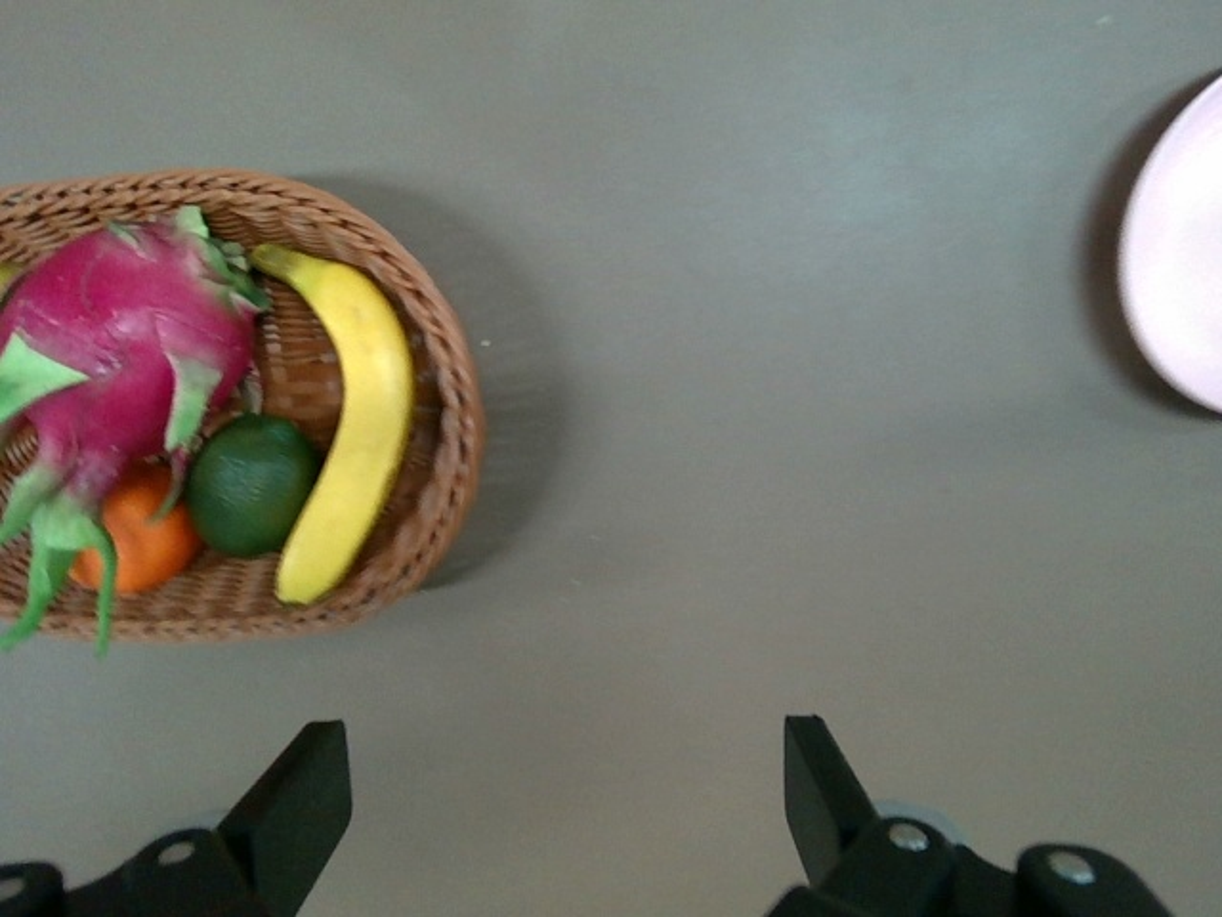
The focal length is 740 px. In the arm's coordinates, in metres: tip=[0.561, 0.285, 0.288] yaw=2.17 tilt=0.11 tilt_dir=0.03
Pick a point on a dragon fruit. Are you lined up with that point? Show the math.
Dragon fruit: at (128, 325)
Going straight down, the gripper lands at: (621, 460)
Error right in the picture ~ -0.217 m
Error up in the picture ~ 0.086 m
Picture right, in the arm's axes = (cos(yaw), sin(yaw)) = (cos(2.17), sin(2.17)) = (-0.564, 0.826)
Picture up, in the arm's axes = (-sin(yaw), cos(yaw)) = (-0.826, -0.564)
Move = error right * picture right + error up * picture up = -0.217 * (-0.564, 0.826) + 0.086 * (-0.826, -0.564) = (0.051, -0.228) m
New position = tip + move = (0.561, 0.285) + (0.051, -0.228) = (0.612, 0.057) m
Length of the move = sqrt(0.051**2 + (-0.228)**2) = 0.234 m
Lined up (within 0.02 m)? 0.234 >= 0.02, so no
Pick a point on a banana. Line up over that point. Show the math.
Banana: at (346, 501)
Going straight down, the gripper lands at: (621, 460)
Error right in the picture ~ -0.142 m
Error up in the picture ~ -0.007 m
Picture right, in the arm's axes = (cos(yaw), sin(yaw)) = (cos(2.17), sin(2.17)) = (-0.564, 0.826)
Picture up, in the arm's axes = (-sin(yaw), cos(yaw)) = (-0.826, -0.564)
Move = error right * picture right + error up * picture up = -0.142 * (-0.564, 0.826) + (-0.007) * (-0.826, -0.564) = (0.086, -0.113) m
New position = tip + move = (0.561, 0.285) + (0.086, -0.113) = (0.647, 0.172) m
Length of the move = sqrt(0.086**2 + (-0.113)**2) = 0.142 m
Lined up before moving (within 0.02 m)? 0.142 >= 0.02, so no
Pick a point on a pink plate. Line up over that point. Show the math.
Pink plate: at (1173, 220)
Going straight down, the gripper lands at: (621, 460)
Error right in the picture ~ 0.298 m
Error up in the picture ~ 0.132 m
Picture right, in the arm's axes = (cos(yaw), sin(yaw)) = (cos(2.17), sin(2.17)) = (-0.564, 0.826)
Picture up, in the arm's axes = (-sin(yaw), cos(yaw)) = (-0.826, -0.564)
Move = error right * picture right + error up * picture up = 0.298 * (-0.564, 0.826) + 0.132 * (-0.826, -0.564) = (-0.277, 0.172) m
New position = tip + move = (0.561, 0.285) + (-0.277, 0.172) = (0.284, 0.457) m
Length of the move = sqrt((-0.277)**2 + 0.172**2) = 0.326 m
Lined up before moving (within 0.02 m)? 0.326 >= 0.02, so no
